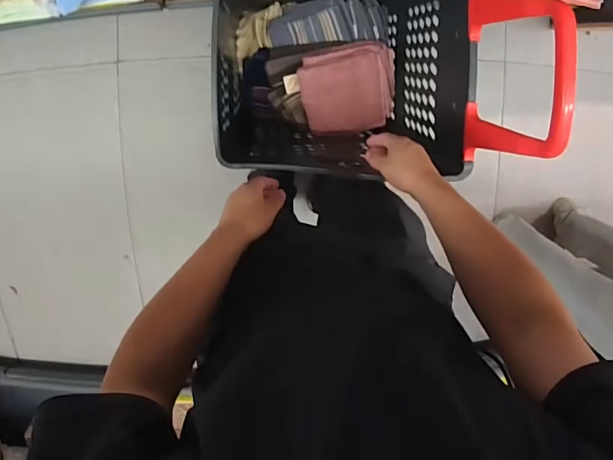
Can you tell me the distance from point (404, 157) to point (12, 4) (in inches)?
44.62

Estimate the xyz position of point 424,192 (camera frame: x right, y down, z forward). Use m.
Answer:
(0.144, -0.044, 0.551)

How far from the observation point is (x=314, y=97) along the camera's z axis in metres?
1.01

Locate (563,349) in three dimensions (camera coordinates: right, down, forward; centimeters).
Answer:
(20.8, 10.4, 33.0)

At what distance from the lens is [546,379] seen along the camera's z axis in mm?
319

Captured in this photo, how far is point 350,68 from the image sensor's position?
953 mm

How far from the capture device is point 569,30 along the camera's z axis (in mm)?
487

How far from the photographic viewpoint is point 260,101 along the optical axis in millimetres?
1116

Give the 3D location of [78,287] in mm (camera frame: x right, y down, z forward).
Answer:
(-857, 232, 1581)

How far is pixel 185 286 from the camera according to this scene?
1.582ft

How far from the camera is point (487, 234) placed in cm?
47.2

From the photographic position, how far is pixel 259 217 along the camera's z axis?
0.61 meters

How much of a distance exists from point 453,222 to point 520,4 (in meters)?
0.35

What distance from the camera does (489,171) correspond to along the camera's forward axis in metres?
1.56
